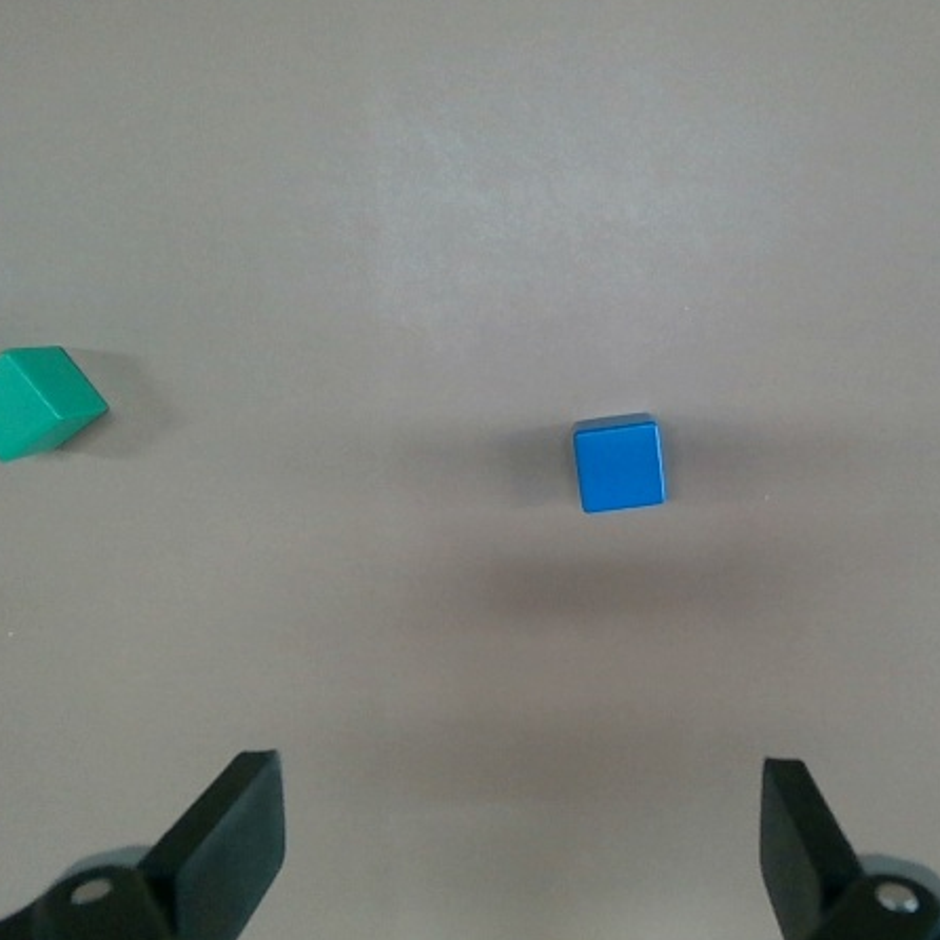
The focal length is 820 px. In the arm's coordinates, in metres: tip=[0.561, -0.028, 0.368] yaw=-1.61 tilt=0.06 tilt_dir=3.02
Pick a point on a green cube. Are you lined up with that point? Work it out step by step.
Green cube: at (28, 401)
Going straight down, the gripper lands at: (563, 469)
Offset right in the picture ≈ -0.309 m
Offset up in the picture ≈ 0.052 m
Picture right, in the arm's axes = (cos(yaw), sin(yaw)) = (cos(-1.61), sin(-1.61)) = (-0.039, -0.999)
Picture up, in the arm's axes = (-sin(yaw), cos(yaw)) = (0.999, -0.039)
Move = offset right × picture right + offset up × picture up = -0.309 × (-0.039, -0.999) + 0.052 × (0.999, -0.039) = (0.064, 0.307) m
Target = tip + move = (0.561, -0.028) + (0.064, 0.307) = (0.625, 0.279) m
Distance to move = √(0.064² + 0.307²) = 0.314 m
Lined up (within 0.02 m)? 0.314 ≥ 0.02, so no
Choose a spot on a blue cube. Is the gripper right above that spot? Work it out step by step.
Blue cube: at (622, 464)
Going straight down, the gripper lands at: (563, 469)
Offset right in the picture ≈ 0.036 m
Offset up in the picture ≈ 0.010 m
Picture right, in the arm's axes = (cos(yaw), sin(yaw)) = (cos(-1.61), sin(-1.61)) = (-0.039, -0.999)
Picture up, in the arm's axes = (-sin(yaw), cos(yaw)) = (0.999, -0.039)
Move = offset right × picture right + offset up × picture up = 0.036 × (-0.039, -0.999) + 0.010 × (0.999, -0.039) = (0.009, -0.036) m
Target = tip + move = (0.561, -0.028) + (0.009, -0.036) = (0.570, -0.064) m
Distance to move = √(0.009² + (-0.036)²) = 0.037 m
Lined up (within 0.02 m)? 0.037 ≥ 0.02, so no
